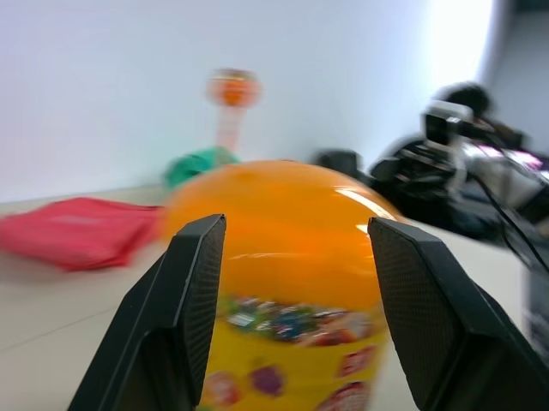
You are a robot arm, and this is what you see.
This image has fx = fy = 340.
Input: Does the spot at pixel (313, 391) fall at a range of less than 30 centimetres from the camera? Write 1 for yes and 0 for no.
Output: 1
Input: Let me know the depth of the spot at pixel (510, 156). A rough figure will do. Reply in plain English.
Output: The distance from the camera to the spot at pixel (510, 156) is 40 centimetres.
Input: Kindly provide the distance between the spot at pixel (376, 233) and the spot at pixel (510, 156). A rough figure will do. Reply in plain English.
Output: The 3D distance between the spot at pixel (376, 233) and the spot at pixel (510, 156) comes to 40 centimetres.
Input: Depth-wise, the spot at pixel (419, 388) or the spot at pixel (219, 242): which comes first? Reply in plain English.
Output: Of the spot at pixel (419, 388) and the spot at pixel (219, 242), the camera is closer to the spot at pixel (419, 388).
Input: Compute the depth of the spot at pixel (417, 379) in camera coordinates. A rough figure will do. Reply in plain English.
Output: The spot at pixel (417, 379) appears at a camera distance of 7 centimetres.
